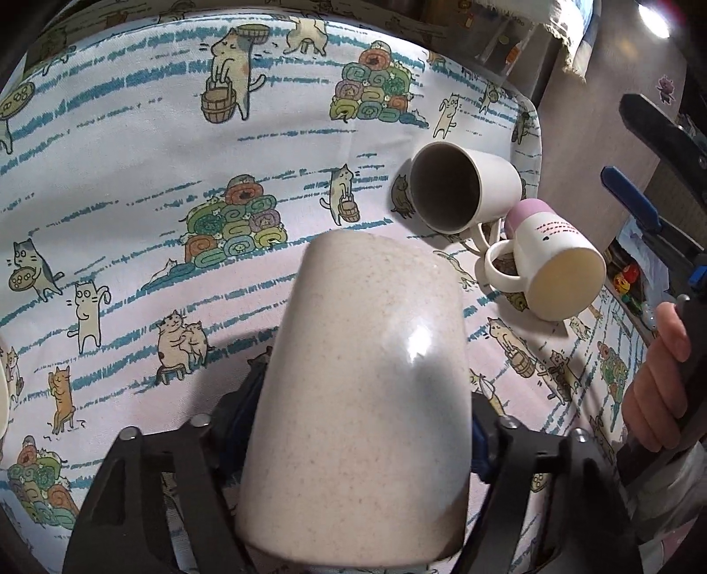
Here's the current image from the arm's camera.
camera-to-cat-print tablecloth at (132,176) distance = 9.6 cm
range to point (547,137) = 27.0 cm
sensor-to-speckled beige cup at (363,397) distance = 6.3 cm
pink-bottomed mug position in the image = (552,261)
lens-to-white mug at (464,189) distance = 24.7 cm
